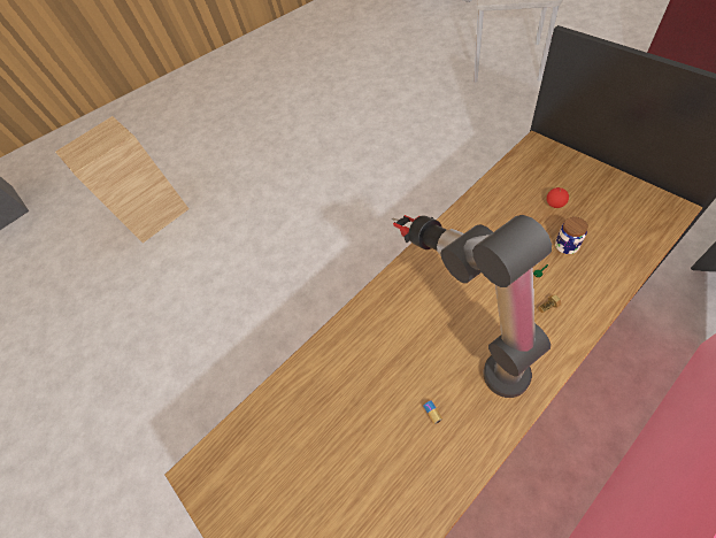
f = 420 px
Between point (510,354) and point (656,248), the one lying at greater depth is point (656,248).
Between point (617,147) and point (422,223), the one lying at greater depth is point (617,147).
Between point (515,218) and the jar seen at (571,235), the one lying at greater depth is the jar seen at (571,235).
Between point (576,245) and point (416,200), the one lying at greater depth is point (416,200).
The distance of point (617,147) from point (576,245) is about 0.404 metres.
